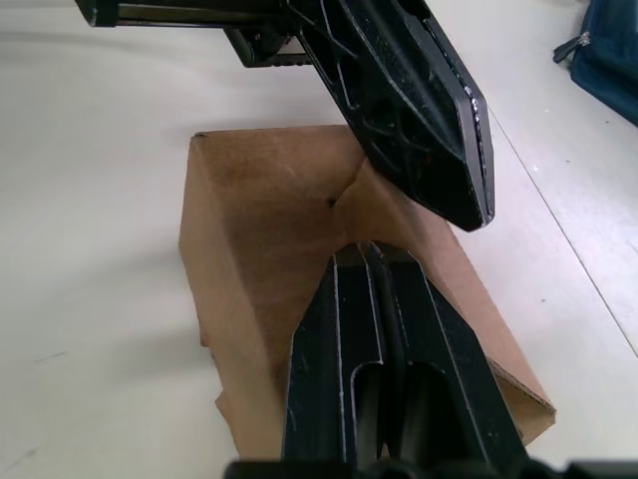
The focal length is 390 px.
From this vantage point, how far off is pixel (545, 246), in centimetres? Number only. 22.4
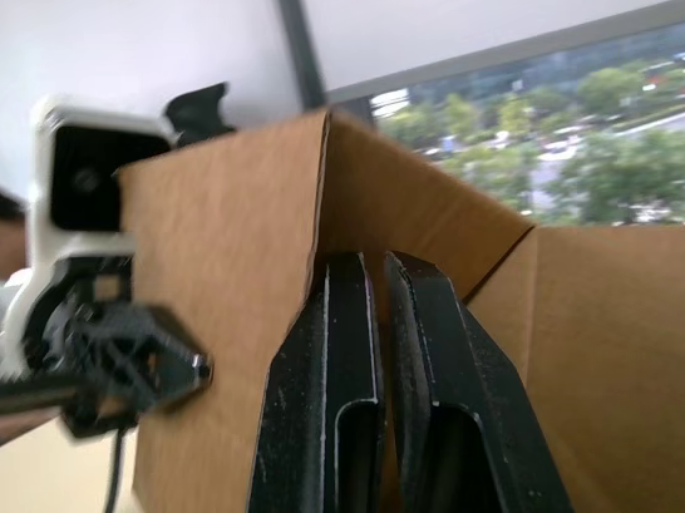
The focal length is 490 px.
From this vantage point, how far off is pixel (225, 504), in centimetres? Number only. 11.4
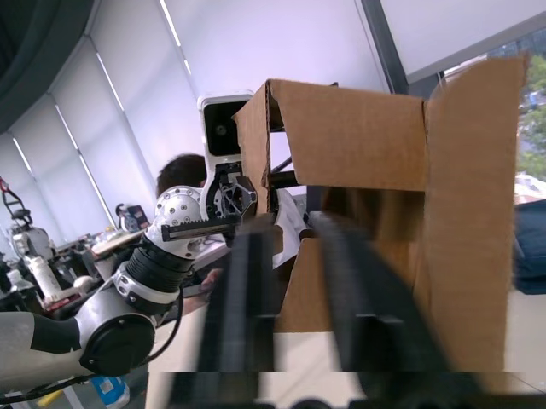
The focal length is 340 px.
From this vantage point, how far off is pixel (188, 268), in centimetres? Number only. 35.4
